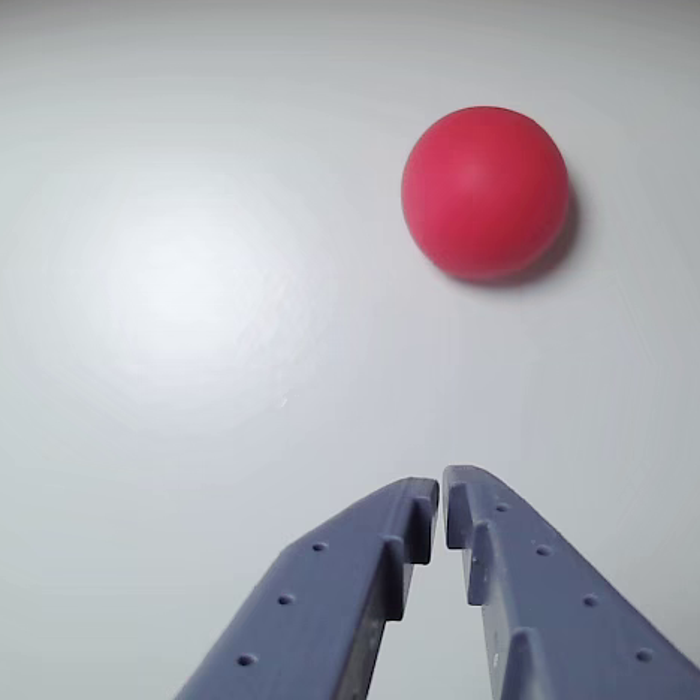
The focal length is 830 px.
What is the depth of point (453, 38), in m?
0.327
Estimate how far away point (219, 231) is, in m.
0.312
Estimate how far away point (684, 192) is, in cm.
31.3
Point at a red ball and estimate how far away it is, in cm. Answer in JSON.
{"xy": [483, 177], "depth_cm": 26.1}
